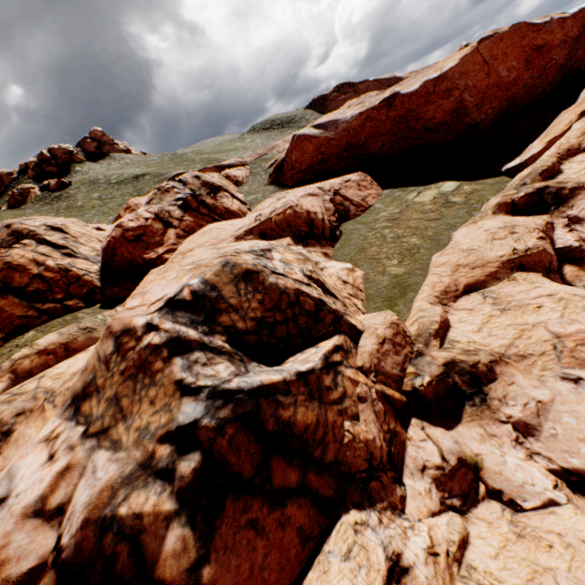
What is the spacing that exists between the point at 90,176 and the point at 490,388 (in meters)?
75.7

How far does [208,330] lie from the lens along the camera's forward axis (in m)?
8.74

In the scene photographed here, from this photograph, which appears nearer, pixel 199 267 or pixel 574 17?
pixel 199 267

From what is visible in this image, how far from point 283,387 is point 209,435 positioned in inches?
79.4

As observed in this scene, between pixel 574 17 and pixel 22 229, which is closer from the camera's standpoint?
pixel 22 229

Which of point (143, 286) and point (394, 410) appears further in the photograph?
point (143, 286)

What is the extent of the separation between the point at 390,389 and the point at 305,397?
3.53 metres

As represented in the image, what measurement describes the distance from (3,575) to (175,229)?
23708 millimetres

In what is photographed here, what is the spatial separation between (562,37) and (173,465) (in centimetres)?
4878

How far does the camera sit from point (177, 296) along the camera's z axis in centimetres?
885

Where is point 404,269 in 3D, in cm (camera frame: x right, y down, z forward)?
(679, -141, 1775)

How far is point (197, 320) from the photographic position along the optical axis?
8.72 m

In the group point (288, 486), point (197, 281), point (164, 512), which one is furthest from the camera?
point (197, 281)

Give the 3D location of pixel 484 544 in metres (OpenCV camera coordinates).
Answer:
(4.71, 6.17, 7.16)

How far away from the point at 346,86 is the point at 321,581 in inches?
3365

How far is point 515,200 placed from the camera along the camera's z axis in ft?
54.4

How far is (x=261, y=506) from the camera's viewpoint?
643cm

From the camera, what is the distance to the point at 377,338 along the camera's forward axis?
1042 cm

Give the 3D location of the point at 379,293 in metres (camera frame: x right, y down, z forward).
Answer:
(4.91, 0.08, 16.44)

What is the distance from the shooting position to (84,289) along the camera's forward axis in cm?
2325

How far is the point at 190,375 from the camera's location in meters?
7.31

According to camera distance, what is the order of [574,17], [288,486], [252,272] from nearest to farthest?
[288,486] → [252,272] → [574,17]

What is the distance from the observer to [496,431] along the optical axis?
870 centimetres
